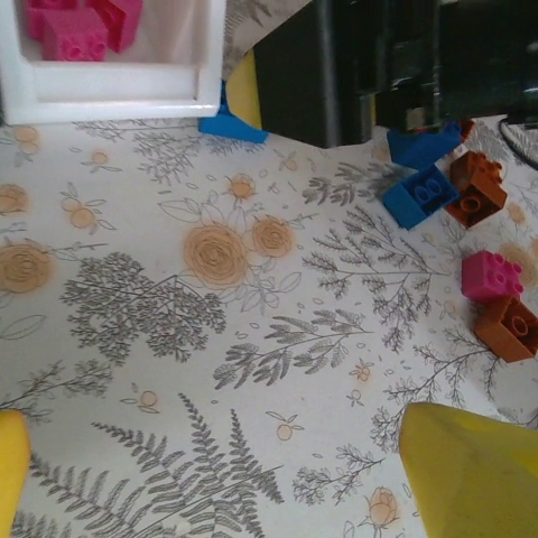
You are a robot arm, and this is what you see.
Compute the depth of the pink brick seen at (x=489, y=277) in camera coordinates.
The distance from the camera to the pink brick seen at (x=489, y=277) is 11.7 in.
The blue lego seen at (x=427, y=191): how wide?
For the blue lego seen at (x=427, y=191), the width is 1.3 in.
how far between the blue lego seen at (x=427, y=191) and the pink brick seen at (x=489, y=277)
The distance of the blue lego seen at (x=427, y=191) from the pink brick seen at (x=489, y=277) is about 2.9 in.
